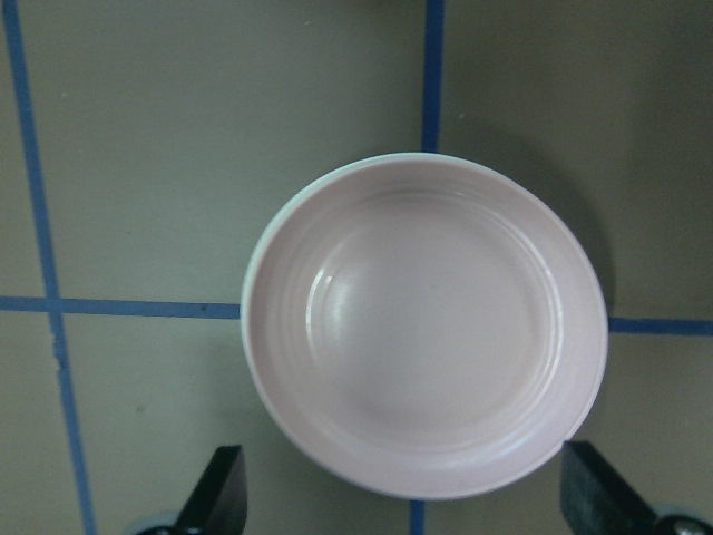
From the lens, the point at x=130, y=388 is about 35.2 cm away.
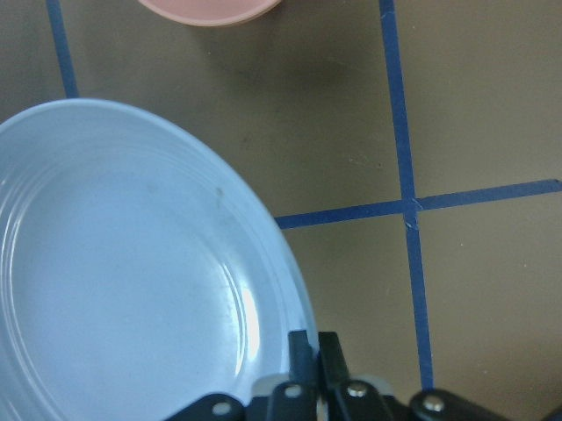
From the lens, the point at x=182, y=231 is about 19.9 cm away.
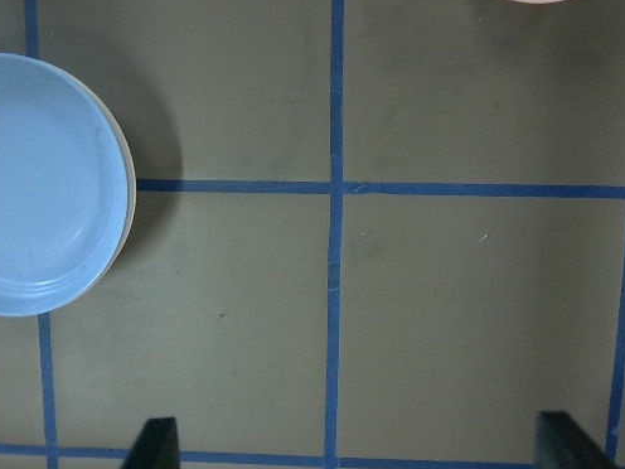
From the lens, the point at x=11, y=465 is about 52.9 cm away.
